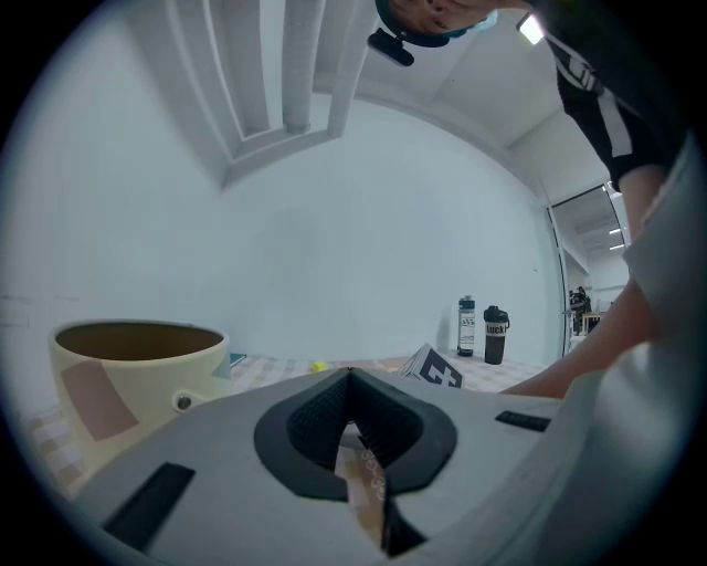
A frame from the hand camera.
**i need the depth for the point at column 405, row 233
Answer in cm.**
~76.0 cm

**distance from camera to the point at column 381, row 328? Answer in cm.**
~66.8 cm

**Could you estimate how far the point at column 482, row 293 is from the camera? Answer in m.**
~0.836 m

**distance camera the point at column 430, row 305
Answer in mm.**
~736 mm

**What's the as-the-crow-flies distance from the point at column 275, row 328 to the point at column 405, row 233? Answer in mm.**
~701 mm

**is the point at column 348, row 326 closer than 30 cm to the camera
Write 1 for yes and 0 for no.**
0

